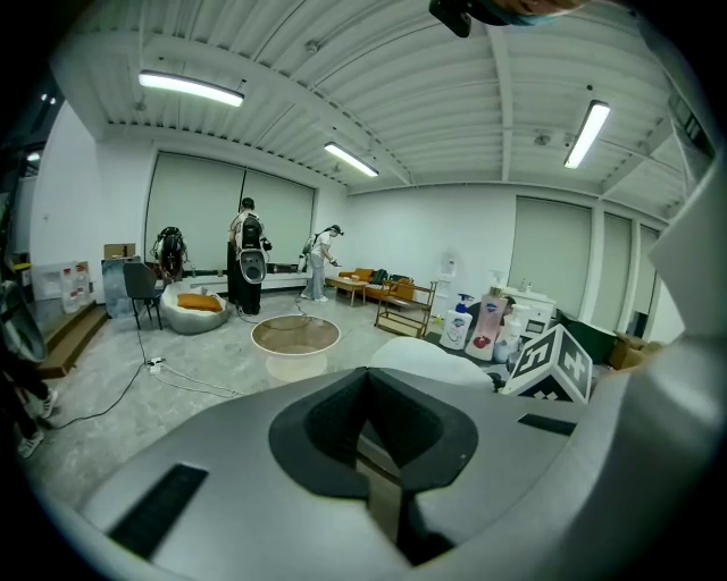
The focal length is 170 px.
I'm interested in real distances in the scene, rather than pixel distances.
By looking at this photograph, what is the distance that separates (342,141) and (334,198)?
6.627 feet

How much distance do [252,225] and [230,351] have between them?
1.557 meters

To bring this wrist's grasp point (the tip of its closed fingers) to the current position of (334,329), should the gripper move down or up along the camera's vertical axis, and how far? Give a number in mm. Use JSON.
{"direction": "down", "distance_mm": 289}

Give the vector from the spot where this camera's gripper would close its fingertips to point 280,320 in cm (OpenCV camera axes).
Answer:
(-70.7, 23.5, 121.3)

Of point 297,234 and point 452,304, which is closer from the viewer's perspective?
point 452,304

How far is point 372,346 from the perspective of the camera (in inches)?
76.18

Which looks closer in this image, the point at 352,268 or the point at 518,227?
the point at 518,227

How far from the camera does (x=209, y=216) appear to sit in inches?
96.34

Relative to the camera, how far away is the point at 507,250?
2.601m

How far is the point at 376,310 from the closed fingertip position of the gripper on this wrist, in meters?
3.277

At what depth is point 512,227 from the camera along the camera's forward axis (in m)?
2.492

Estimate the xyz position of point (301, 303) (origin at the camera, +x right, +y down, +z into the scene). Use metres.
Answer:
(-1.206, 0.340, 3.167)

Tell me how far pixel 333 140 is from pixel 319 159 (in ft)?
2.718

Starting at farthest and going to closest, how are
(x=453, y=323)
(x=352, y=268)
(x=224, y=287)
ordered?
(x=352, y=268) → (x=224, y=287) → (x=453, y=323)

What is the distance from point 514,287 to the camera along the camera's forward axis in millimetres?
2605

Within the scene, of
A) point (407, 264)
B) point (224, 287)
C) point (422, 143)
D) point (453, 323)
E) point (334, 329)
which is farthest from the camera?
point (407, 264)

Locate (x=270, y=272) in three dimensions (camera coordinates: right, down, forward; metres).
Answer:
(-2.182, -0.301, 3.713)

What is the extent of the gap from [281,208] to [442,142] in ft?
11.362

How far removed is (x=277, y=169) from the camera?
3024 millimetres

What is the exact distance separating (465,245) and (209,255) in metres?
4.959

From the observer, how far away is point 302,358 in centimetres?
90.8

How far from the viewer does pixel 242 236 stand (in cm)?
192.2

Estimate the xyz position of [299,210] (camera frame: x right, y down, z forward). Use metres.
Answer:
(-1.601, -1.851, 3.874)

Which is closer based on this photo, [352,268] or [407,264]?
[407,264]

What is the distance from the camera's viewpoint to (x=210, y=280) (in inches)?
102.90

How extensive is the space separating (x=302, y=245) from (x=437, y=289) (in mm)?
3361

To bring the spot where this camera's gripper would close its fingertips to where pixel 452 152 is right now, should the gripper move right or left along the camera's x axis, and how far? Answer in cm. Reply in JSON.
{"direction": "right", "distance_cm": 144.6}
